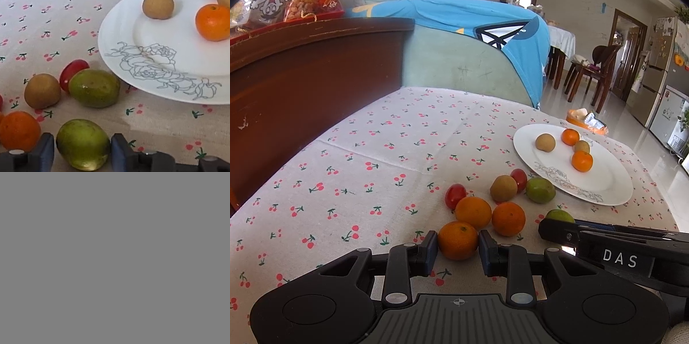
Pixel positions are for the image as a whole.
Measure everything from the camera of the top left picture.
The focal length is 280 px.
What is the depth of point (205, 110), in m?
0.164
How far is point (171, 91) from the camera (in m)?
0.170
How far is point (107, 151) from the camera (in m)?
0.143
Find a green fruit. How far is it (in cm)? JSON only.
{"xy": [83, 143], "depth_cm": 13.7}
